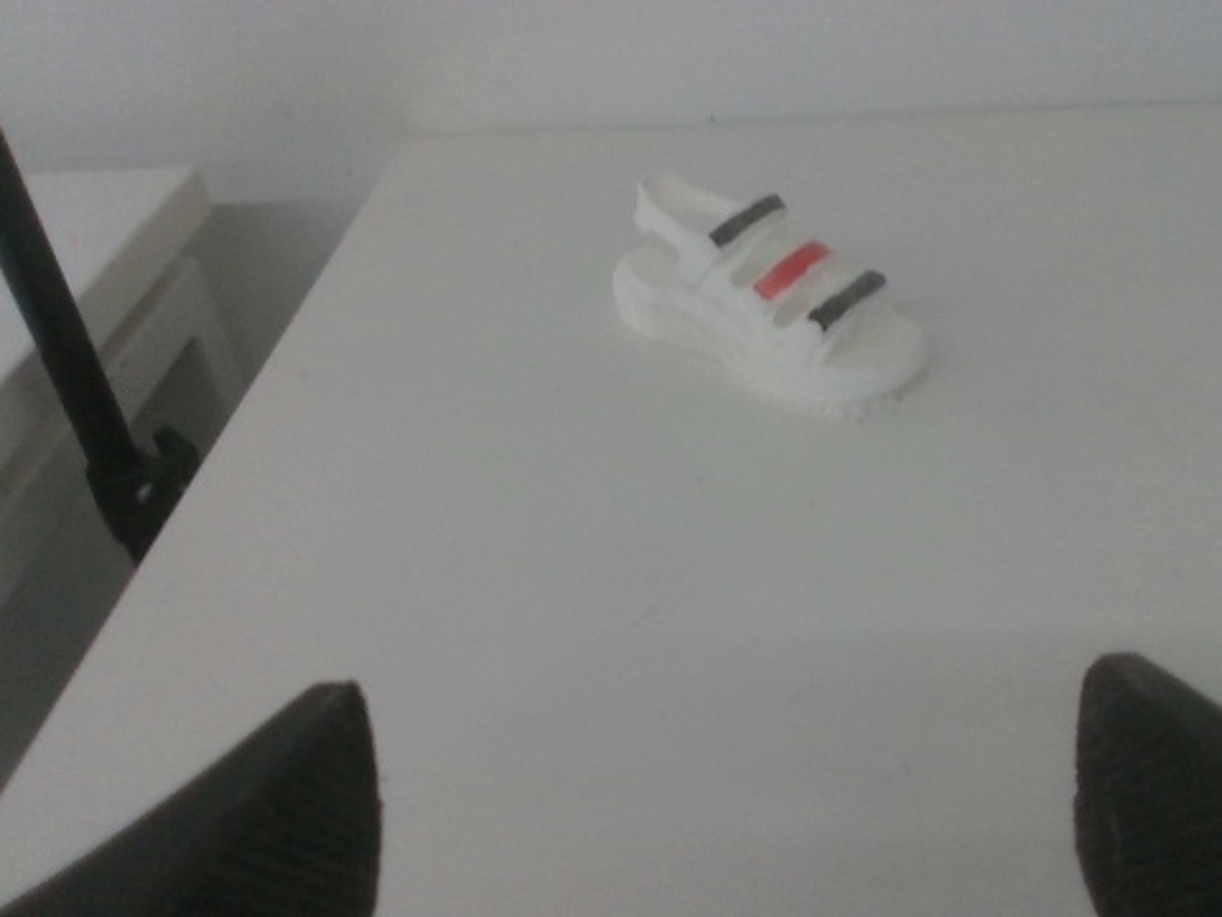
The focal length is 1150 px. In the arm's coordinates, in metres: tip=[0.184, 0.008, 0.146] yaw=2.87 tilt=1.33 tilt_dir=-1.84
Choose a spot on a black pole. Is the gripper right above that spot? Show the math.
Black pole: pixel (39, 281)
Going straight down, the gripper lands: below the picture
Offset right in the picture ≈ -0.247 m
Offset up in the picture ≈ 0.309 m
Picture right, in the arm's axes = (cos(yaw), sin(yaw)) = (cos(2.87), sin(2.87)) = (-0.963, 0.268)
Picture up, in the arm's axes = (-sin(yaw), cos(yaw)) = (-0.268, -0.963)
Move = offset right × picture right + offset up × picture up = -0.247 × (-0.963, 0.268) + 0.309 × (-0.268, -0.963) = (0.155, -0.364) m
New position = tip + move = (0.184, 0.008) + (0.155, -0.364) = (0.339, -0.356) m
Distance to move = √(0.155² + (-0.364)²) = 0.396 m
Lined up (within 0.02 m)? 0.396 ≥ 0.02, so no
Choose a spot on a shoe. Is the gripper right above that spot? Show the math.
Shoe: pixel (770, 296)
Going straight down, the gripper lands: below the picture
Offset right in the picture ≈ 0.017 m
Offset up in the picture ≈ 0.270 m
Picture right, in the arm's axes = (cos(yaw), sin(yaw)) = (cos(2.87), sin(2.87)) = (-0.963, 0.268)
Picture up, in the arm's axes = (-sin(yaw), cos(yaw)) = (-0.268, -0.963)
Move = offset right × picture right + offset up × picture up = 0.017 × (-0.963, 0.268) + 0.270 × (-0.268, -0.963) = (-0.089, -0.255) m
New position = tip + move = (0.184, 0.008) + (-0.089, -0.255) = (0.095, -0.247) m
Distance to move = √((-0.089)² + (-0.255)²) = 0.270 m
Lined up (within 0.02 m)? 0.270 ≥ 0.02, so no
